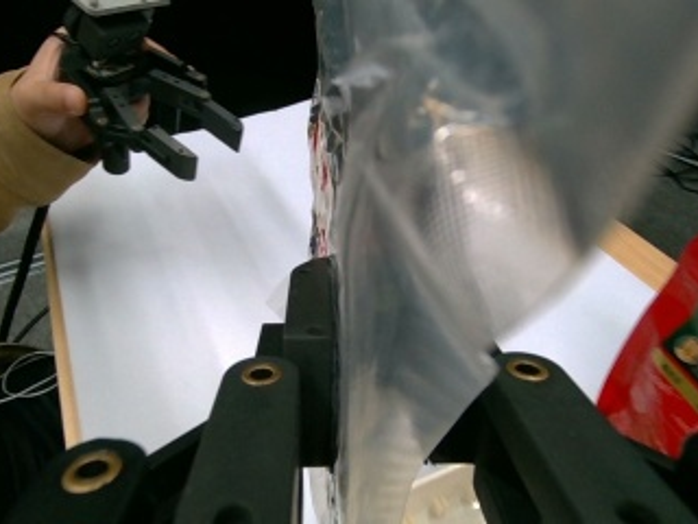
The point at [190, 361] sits 15.6 in from the camera.
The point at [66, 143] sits 15.5 in from the camera.
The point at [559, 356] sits 15.9 in from the camera.
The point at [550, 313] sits 17.2 in from the camera.
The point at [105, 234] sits 19.7 in from the camera.
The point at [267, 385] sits 2.8 in from the camera.
